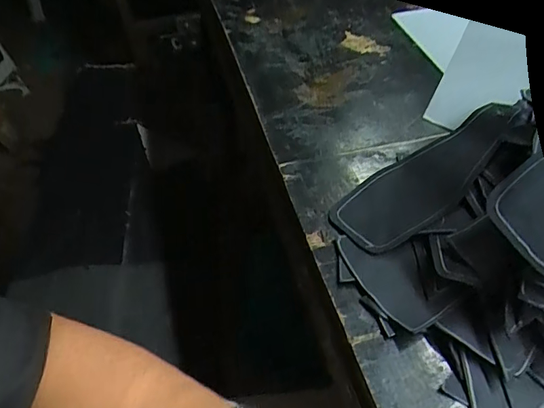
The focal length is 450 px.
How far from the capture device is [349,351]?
313mm

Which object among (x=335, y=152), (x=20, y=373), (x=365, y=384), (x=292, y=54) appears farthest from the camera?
(x=292, y=54)

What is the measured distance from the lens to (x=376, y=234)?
360 millimetres

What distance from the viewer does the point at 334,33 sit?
533 mm

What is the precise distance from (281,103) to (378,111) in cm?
9.9

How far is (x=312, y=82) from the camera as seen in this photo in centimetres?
48.4

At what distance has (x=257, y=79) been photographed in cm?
48.5

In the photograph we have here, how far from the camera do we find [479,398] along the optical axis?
28.3 centimetres

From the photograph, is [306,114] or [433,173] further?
[306,114]

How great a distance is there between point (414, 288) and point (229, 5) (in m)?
0.402

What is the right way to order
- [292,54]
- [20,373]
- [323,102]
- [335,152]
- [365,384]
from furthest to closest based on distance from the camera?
[292,54] → [323,102] → [335,152] → [365,384] → [20,373]

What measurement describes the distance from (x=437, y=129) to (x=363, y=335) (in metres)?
0.229

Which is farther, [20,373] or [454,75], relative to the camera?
[454,75]

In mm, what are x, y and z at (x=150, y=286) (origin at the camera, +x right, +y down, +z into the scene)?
(-180, 123, 669)

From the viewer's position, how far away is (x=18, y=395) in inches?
9.50

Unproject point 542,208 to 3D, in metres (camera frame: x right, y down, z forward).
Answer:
(0.164, 0.003, 0.272)

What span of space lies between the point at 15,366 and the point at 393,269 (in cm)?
25.1

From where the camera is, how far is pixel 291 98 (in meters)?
0.465

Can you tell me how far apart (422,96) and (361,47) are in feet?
0.344

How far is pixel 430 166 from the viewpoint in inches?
15.18

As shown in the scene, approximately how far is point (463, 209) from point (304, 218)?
125 mm

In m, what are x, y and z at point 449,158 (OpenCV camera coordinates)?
(0.150, -0.039, 0.380)

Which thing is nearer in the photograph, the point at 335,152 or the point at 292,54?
the point at 335,152
